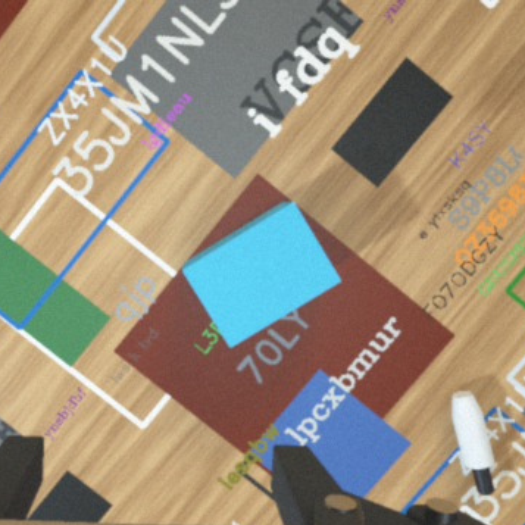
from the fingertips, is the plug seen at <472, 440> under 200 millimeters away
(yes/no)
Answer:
yes
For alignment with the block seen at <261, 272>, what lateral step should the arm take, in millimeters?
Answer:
29 millimeters right
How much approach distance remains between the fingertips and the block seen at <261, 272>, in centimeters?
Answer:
about 6.7 centimeters
